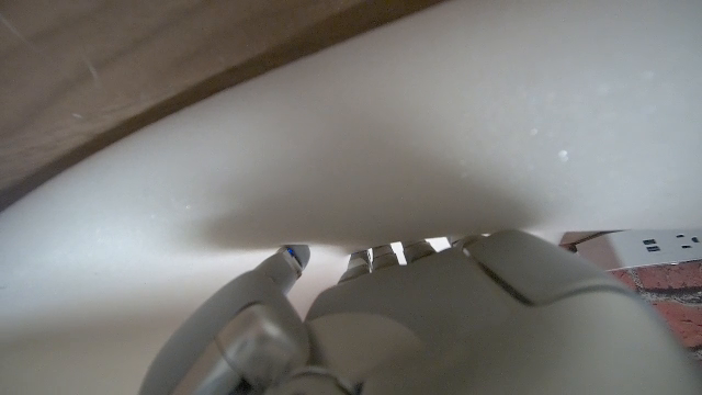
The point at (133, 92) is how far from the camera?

~7.3 cm.

